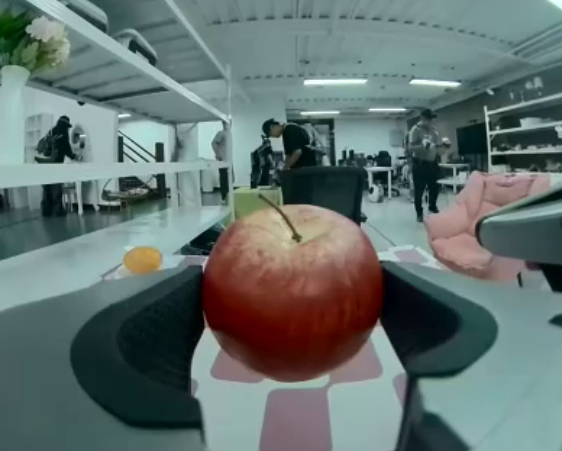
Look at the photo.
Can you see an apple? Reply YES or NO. YES.
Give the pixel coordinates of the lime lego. Lime lego not found.
